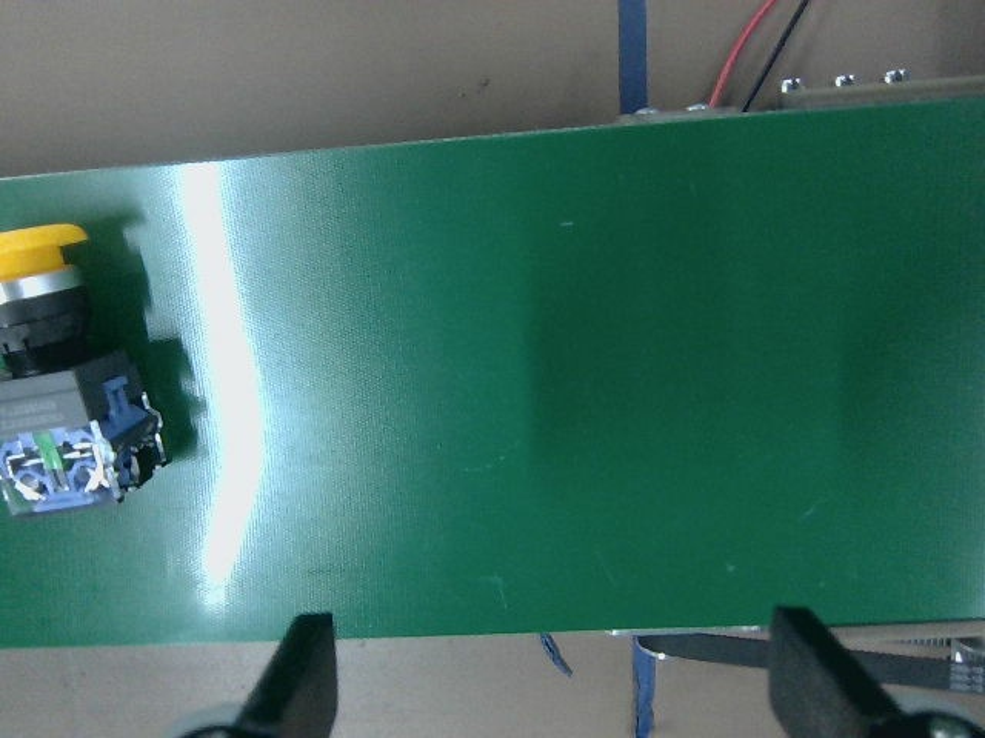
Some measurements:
In the wrist camera image, what side-to-side and up-down translation aligns the tool tip with the yellow-capped button? Answer in a sentence.

That's 139 mm to the left and 88 mm up.

How much does the wrist need to advance for the fingertips to be even with the yellow-capped button? Tell me briefly.

Approximately 42 mm.

